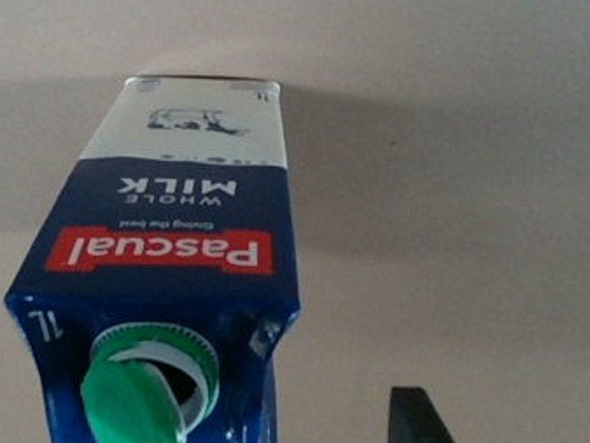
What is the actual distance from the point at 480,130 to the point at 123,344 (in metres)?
0.248

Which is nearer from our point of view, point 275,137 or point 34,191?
point 275,137

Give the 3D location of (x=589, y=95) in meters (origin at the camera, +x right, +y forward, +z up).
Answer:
(0.145, 0.346, 0.063)

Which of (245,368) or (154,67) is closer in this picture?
(245,368)

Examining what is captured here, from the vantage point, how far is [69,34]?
1.026 feet

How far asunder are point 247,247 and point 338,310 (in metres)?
0.223

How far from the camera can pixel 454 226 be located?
0.376m

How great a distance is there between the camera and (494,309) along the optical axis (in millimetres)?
402

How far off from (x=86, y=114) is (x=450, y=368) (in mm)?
257

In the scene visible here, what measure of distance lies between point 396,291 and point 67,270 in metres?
0.257

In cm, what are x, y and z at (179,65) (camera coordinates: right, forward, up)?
(-5.7, 32.4, 7.6)

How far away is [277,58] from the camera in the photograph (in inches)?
12.83

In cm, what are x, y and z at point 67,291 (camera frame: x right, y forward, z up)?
(-5.3, 15.5, -1.6)

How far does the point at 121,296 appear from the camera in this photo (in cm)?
15.5

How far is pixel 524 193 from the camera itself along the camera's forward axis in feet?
1.211

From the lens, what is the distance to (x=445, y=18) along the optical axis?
32.3 cm

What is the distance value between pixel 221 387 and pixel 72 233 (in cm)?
5.7

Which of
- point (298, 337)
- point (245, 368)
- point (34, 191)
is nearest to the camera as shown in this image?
point (245, 368)

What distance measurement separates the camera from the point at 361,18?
32.0cm

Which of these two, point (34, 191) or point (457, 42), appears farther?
point (34, 191)

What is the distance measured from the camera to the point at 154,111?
10.82 inches

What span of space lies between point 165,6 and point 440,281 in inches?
8.31

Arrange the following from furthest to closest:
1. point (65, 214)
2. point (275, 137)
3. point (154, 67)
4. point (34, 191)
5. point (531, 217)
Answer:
point (531, 217)
point (34, 191)
point (154, 67)
point (275, 137)
point (65, 214)
